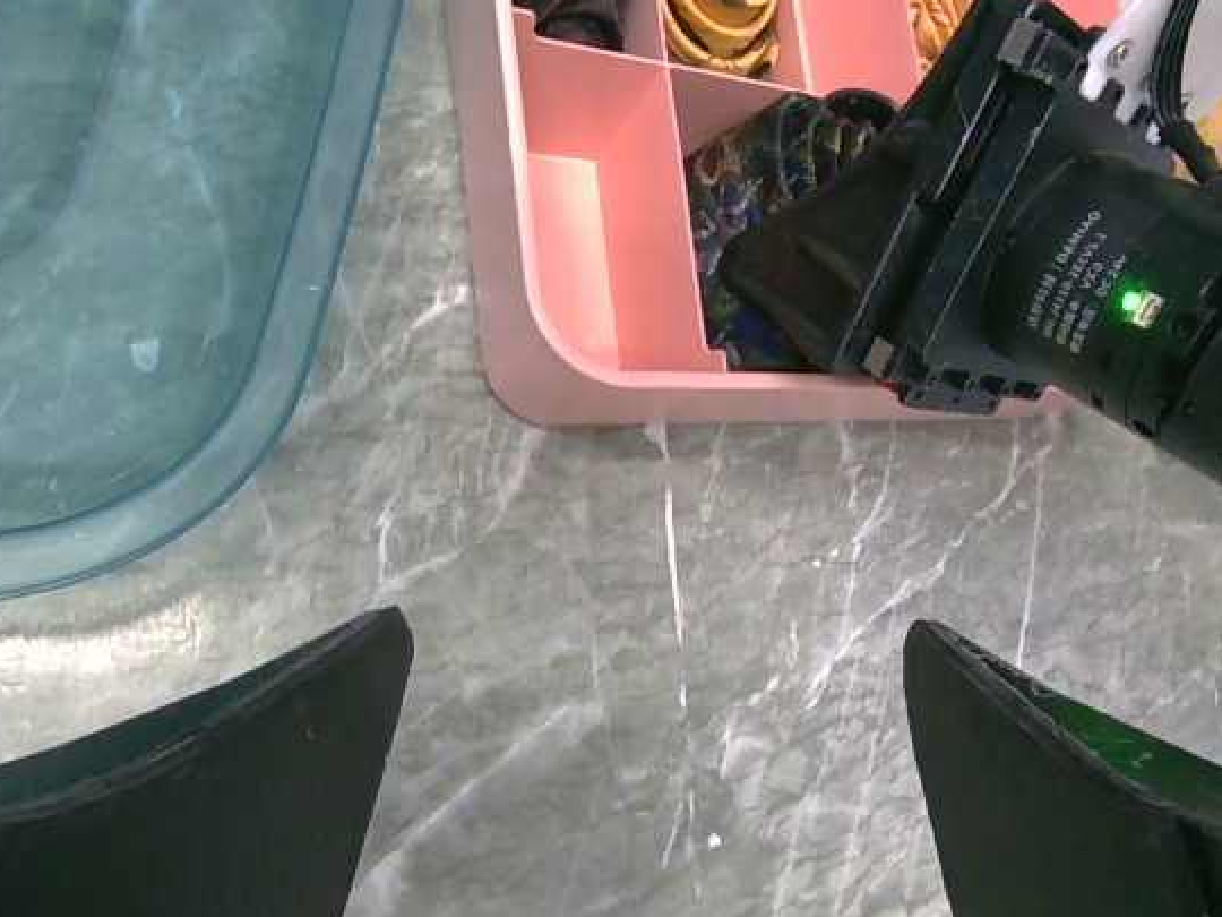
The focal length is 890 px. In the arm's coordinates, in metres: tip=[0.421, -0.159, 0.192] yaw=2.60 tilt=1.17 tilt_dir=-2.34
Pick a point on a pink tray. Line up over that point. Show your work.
Pink tray: at (582, 134)
Where the gripper would land: (425, 684)
Offset right in the image ≈ 0.032 m
Offset up in the image ≈ 0.200 m
Image right, in the arm's axes = (cos(yaw), sin(yaw)) = (cos(2.60), sin(2.60)) = (-0.857, 0.516)
Image up, in the arm's axes = (-sin(yaw), cos(yaw)) = (-0.516, -0.857)
Move = offset right · image right + offset up · image up = 0.032 · (-0.857, 0.516) + 0.200 · (-0.516, -0.857) = (-0.131, -0.155) m
New position = tip + move = (0.421, -0.159) + (-0.131, -0.155) = (0.290, -0.314) m
Length of the move = √((-0.131)² + (-0.155)²) = 0.203 m
Lined up before the move (within 0.02 m)? 0.203 ≥ 0.02, so no
